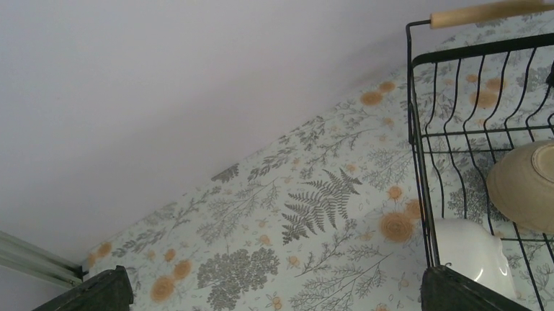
Would cropping away the left half of this picture keep the tan bowl located at 530,176 in view? Format: JSON -> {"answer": "yes"}
The tan bowl located at 530,176 would end up on which side, left or right, if the picture were turned through 360°? Format: JSON -> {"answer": "right"}
